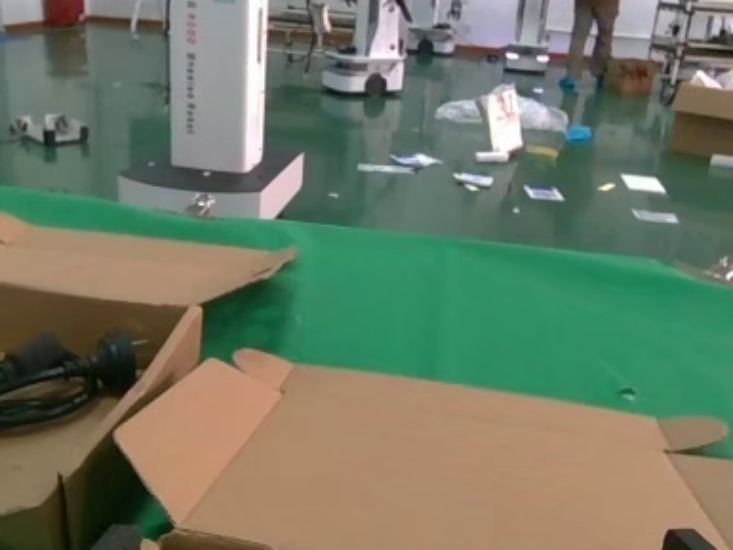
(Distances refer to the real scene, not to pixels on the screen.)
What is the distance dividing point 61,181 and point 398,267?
2924mm

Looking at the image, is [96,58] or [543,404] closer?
[543,404]

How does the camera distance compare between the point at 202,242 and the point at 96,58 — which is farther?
the point at 96,58

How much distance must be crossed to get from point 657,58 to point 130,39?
15.176ft

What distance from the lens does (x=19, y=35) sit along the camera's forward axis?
6.48 meters

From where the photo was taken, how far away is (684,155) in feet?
14.84

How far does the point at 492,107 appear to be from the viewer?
13.812ft

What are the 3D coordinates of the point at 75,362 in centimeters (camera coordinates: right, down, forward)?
(-18.1, 5.4, 46.0)

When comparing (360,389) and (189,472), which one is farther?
(360,389)

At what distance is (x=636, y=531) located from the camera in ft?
1.11

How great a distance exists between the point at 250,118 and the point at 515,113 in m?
2.16

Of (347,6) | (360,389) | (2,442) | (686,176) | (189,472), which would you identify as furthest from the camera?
(347,6)

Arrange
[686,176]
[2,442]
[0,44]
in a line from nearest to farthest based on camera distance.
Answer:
[2,442] → [686,176] → [0,44]

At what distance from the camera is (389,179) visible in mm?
3611

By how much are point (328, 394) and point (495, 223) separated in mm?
2751

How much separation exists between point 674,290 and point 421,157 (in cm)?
338.2

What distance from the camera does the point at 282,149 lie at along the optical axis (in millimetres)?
2982

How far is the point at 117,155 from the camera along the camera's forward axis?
12.103 ft

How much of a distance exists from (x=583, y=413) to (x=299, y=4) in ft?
19.56

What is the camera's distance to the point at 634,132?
5.01 metres

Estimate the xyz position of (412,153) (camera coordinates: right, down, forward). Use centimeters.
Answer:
(24.9, -67.3, 409.9)

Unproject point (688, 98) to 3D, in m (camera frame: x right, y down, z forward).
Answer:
(1.912, -1.055, 4.425)

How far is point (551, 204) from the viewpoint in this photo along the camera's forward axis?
135.53 inches
